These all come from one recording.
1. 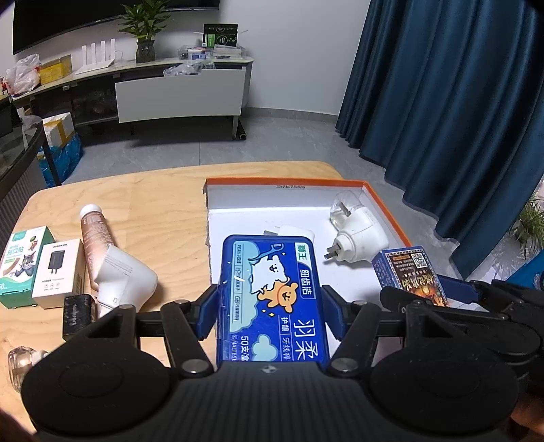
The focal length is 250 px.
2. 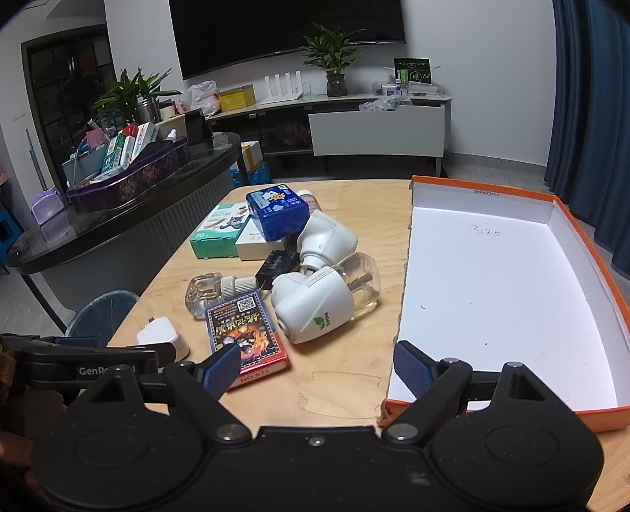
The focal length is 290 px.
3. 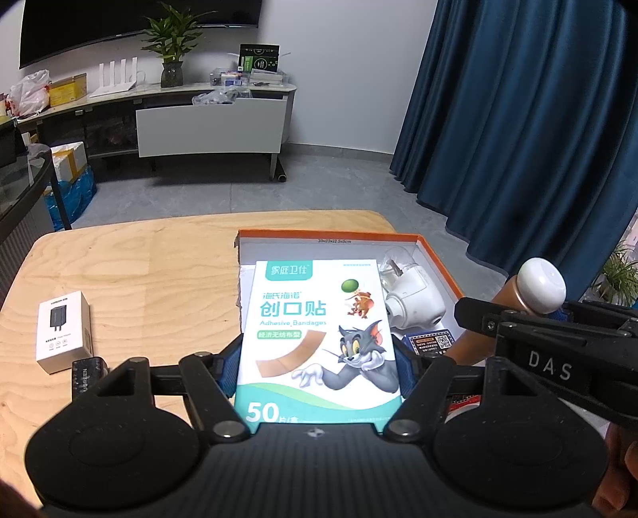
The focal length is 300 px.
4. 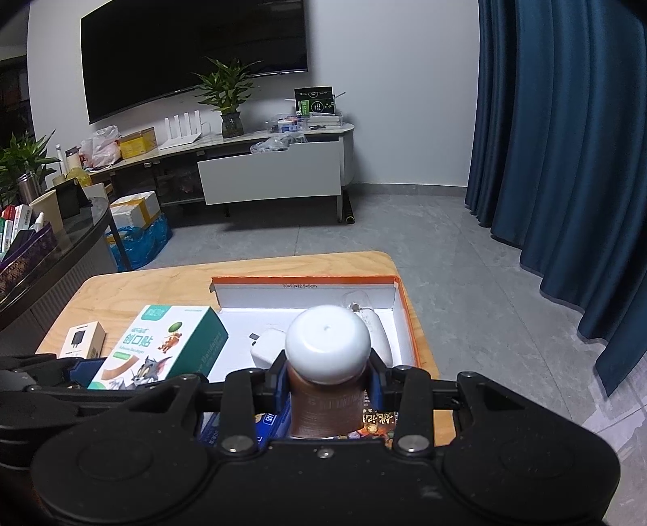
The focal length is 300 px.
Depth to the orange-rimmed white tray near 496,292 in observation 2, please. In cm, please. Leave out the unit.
25.7
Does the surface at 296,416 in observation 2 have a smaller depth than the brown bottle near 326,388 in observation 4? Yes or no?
no
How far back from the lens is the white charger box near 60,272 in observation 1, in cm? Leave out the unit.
19.4
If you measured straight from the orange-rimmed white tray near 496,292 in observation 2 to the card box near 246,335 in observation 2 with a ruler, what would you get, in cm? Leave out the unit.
24.2
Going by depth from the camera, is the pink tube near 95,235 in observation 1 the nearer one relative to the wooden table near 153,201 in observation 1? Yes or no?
yes
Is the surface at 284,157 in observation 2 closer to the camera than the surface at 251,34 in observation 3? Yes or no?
no
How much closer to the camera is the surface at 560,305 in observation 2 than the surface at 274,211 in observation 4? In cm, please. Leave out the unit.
130.0
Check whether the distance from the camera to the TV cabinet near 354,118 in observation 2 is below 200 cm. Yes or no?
yes
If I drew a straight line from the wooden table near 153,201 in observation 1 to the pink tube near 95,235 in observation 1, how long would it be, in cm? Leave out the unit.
10.9
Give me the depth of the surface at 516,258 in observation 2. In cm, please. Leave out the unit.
29.0
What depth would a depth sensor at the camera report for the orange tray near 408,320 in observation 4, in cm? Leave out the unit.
28.4
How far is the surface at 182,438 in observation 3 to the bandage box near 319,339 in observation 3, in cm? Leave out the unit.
8.2
